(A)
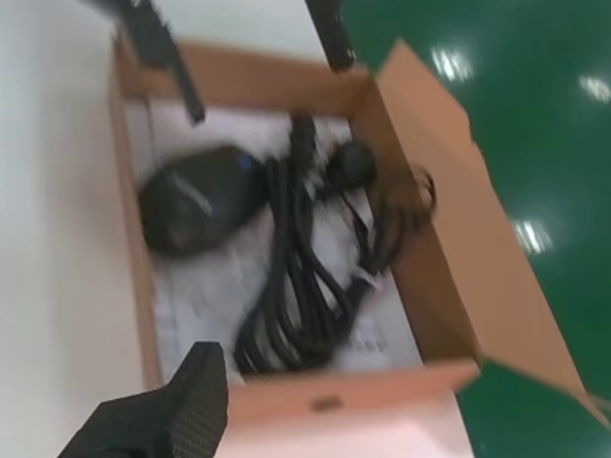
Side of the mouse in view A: left.
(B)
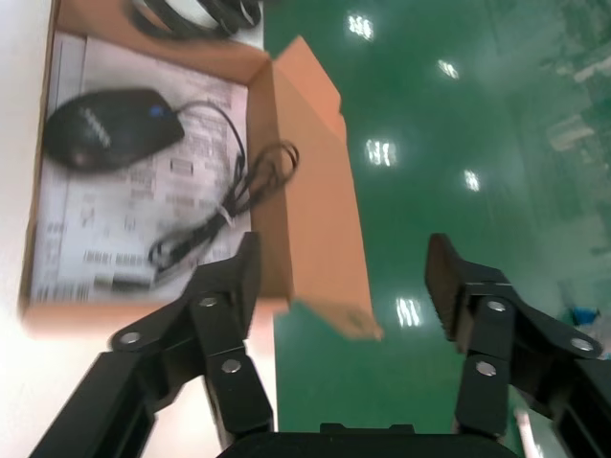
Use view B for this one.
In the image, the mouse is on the left.
